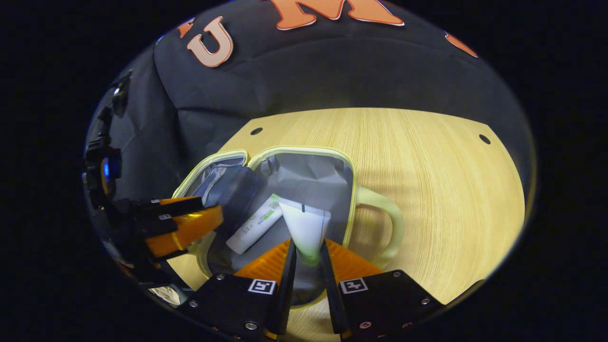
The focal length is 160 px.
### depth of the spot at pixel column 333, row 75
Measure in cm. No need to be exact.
That's 35 centimeters.

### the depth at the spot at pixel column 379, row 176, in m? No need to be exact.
Around 0.27 meters.

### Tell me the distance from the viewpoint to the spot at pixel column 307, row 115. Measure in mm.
I'd estimate 511 millimeters.

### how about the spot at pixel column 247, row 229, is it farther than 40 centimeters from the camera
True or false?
False

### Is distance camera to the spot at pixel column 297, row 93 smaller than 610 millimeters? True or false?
True

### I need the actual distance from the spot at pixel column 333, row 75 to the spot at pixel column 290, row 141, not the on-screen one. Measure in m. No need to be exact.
I get 0.26 meters.

